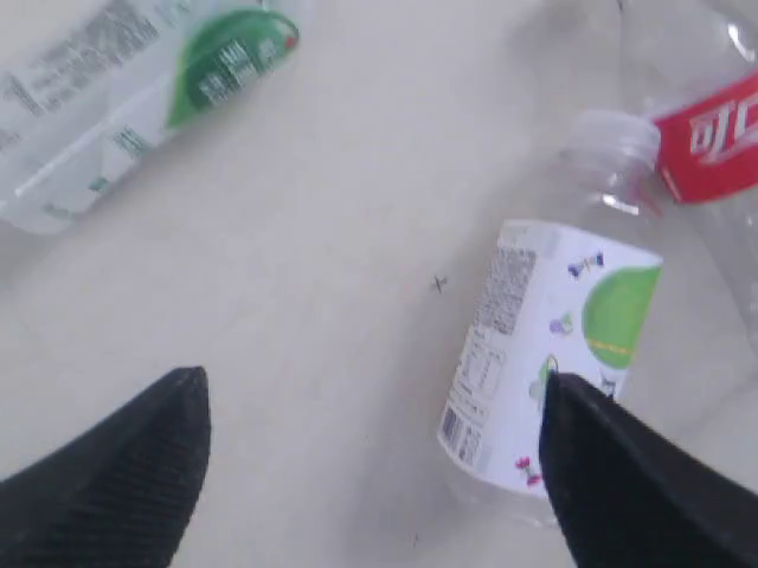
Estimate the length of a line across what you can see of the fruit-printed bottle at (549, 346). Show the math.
Real size ≈ 17.0 cm
Edges: (501, 494), (626, 115)
Size in pixels = √((626 − 501)² + (494 − 115)²) = 399 px
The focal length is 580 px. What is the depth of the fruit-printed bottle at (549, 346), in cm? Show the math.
Depth = focal length × real size ÷ size in pixels = 580 × 17.0 ÷ 399 = 24.7 cm
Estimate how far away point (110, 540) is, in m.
0.079
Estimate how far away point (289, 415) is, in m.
0.283
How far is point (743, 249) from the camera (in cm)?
30.8
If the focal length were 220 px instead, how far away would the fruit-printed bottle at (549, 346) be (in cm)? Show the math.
Depth = focal length × real size ÷ size in pixels = 220 × 17.0 ÷ 399 = 9.4 cm
